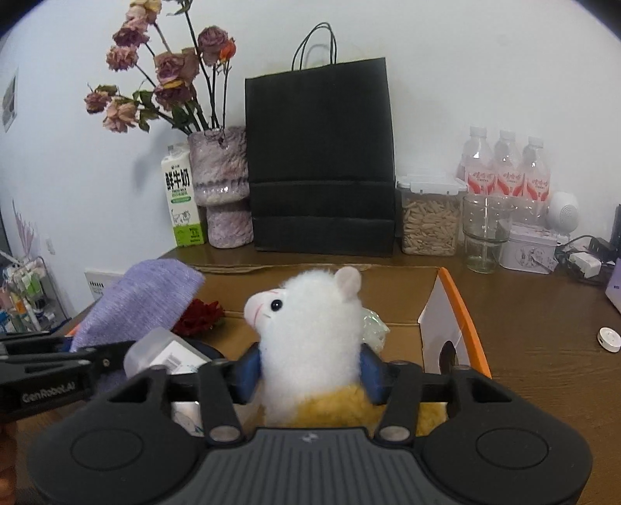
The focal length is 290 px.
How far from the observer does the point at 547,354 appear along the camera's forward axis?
0.223 metres

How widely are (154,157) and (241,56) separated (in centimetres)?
36.6

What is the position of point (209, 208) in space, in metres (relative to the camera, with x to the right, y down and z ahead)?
(-0.206, -0.146, 0.546)

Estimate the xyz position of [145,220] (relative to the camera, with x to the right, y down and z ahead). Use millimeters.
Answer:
(-505, -185, 764)

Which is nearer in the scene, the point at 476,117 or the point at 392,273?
the point at 392,273

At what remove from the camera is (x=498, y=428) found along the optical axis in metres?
0.050

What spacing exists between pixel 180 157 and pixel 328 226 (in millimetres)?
356

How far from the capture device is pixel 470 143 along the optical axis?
0.422 m

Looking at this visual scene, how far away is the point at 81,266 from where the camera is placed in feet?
3.321

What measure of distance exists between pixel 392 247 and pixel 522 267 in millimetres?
232

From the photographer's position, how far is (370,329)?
0.706 ft

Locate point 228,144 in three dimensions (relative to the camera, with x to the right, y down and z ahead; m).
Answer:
(-0.152, -0.252, 0.477)

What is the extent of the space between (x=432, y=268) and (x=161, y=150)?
0.722 meters

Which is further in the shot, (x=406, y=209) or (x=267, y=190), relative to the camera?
(x=267, y=190)

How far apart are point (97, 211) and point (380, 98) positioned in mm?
999

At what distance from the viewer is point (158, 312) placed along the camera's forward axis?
201 mm

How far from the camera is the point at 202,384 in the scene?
7.8 centimetres

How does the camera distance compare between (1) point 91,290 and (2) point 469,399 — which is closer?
(2) point 469,399

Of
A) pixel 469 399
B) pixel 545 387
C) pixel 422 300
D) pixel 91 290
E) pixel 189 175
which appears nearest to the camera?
pixel 469 399

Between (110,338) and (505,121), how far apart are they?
65.9 cm

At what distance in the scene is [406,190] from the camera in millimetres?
420

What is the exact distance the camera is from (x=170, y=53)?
311mm

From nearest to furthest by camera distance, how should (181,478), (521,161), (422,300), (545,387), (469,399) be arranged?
(181,478)
(469,399)
(545,387)
(422,300)
(521,161)
